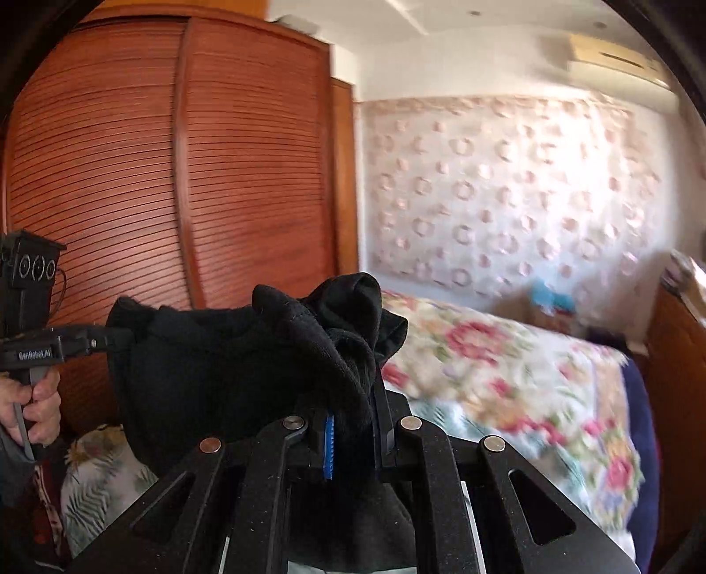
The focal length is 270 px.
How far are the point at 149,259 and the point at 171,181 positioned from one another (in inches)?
10.93

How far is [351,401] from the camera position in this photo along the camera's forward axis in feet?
0.296

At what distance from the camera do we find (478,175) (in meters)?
1.460

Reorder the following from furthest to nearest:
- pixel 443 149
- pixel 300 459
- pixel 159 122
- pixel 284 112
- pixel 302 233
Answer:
pixel 443 149, pixel 302 233, pixel 284 112, pixel 159 122, pixel 300 459

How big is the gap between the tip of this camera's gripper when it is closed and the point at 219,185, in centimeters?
98.1

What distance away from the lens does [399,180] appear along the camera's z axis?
1789mm

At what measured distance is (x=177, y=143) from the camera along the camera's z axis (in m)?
0.658

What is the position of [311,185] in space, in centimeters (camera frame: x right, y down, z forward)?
(-20.1, -56.0, 123.7)

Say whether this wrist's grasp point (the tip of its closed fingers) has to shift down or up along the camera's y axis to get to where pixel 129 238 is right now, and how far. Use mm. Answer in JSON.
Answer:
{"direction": "up", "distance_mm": 240}

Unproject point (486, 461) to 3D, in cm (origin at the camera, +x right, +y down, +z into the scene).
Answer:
(3.7, 4.5, 5.9)

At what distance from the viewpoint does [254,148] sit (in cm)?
91.1

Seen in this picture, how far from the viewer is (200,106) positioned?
66.5 cm

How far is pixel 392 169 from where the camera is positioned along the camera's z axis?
5.856ft

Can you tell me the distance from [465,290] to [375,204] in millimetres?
904

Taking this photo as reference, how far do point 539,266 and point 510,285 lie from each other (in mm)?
239

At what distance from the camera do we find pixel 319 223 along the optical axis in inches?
53.44

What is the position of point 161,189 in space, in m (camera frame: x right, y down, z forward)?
(-0.649, -0.376, 0.697)

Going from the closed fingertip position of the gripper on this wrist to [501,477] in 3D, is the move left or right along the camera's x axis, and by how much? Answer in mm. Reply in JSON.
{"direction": "right", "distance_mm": 38}

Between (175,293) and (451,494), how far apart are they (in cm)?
104.4

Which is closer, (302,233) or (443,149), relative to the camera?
(302,233)

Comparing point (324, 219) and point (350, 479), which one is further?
point (324, 219)

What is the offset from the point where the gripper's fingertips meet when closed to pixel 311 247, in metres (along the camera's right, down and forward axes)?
(-0.210, -0.301, 1.216)

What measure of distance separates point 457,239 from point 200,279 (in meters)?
1.520

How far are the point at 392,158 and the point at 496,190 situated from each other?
770mm

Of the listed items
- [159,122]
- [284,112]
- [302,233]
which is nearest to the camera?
[159,122]

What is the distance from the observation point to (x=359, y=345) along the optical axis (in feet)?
0.366

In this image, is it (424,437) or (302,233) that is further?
(302,233)
